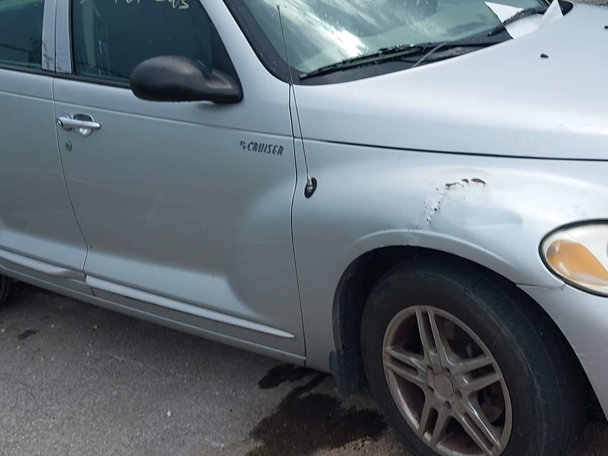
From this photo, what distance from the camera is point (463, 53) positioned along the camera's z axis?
144 inches

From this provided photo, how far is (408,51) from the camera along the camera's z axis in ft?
12.0

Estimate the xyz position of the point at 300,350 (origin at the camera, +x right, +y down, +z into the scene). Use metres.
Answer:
(-0.01, 0.42, 3.72)

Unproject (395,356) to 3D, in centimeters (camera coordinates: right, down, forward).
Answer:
(29, 41, 339)

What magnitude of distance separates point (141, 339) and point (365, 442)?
1504mm

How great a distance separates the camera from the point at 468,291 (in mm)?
3051

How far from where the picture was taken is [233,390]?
432 centimetres

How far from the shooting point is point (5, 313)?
545 cm

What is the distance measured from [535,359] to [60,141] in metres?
2.18

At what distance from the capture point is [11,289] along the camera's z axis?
5528 millimetres

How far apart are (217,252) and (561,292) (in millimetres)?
1403

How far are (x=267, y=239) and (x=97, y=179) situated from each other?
911mm

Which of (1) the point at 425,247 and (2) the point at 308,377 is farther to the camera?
(2) the point at 308,377

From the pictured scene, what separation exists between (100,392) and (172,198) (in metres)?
1.05

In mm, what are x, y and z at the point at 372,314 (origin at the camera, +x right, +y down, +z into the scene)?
(218, 274, 3383)

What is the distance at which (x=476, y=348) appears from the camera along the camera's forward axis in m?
3.19

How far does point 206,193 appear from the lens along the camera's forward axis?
12.4ft

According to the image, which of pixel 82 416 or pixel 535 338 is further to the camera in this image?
pixel 82 416

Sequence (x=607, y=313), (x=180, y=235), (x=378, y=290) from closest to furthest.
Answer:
(x=607, y=313)
(x=378, y=290)
(x=180, y=235)

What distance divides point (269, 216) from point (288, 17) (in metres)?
0.71

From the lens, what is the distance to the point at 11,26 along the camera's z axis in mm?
4523

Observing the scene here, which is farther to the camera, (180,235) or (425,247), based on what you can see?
(180,235)

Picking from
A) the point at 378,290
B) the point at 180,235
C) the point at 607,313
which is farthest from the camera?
the point at 180,235
